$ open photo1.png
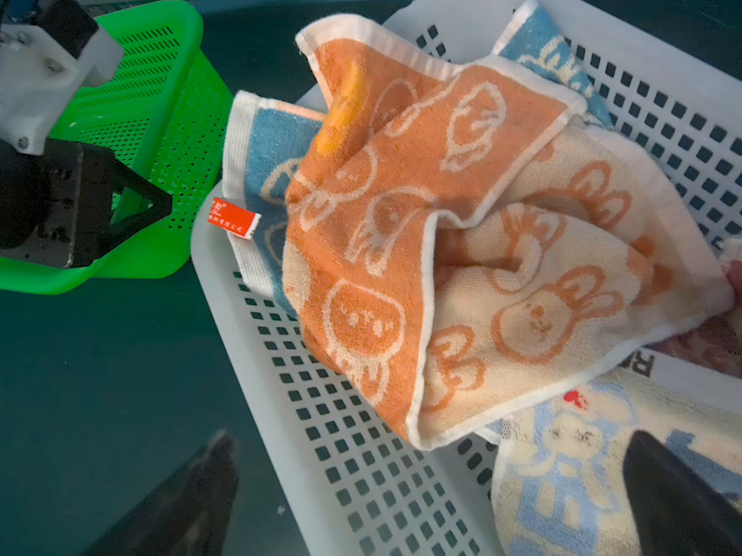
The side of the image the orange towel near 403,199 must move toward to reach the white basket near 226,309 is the left.
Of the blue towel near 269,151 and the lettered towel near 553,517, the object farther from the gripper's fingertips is the blue towel.
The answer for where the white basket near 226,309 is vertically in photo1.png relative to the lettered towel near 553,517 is up.
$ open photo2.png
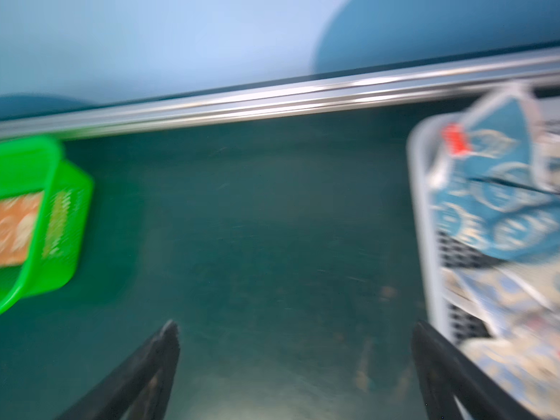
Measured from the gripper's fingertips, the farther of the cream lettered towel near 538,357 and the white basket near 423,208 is the cream lettered towel.
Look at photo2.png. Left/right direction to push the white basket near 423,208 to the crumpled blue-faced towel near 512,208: right.
